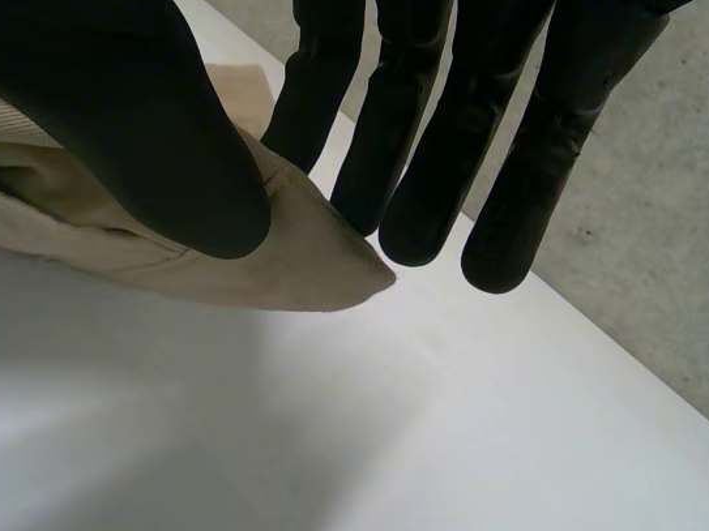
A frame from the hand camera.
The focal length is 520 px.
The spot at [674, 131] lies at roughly 56.0cm from the camera.
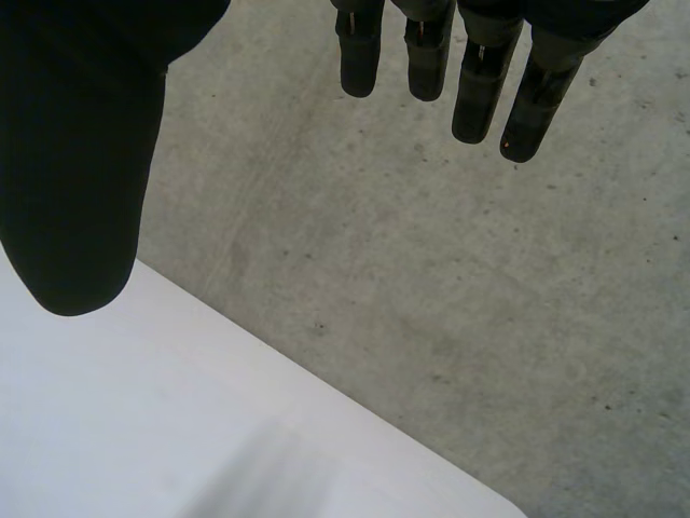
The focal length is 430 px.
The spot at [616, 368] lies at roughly 62.3cm from the camera.
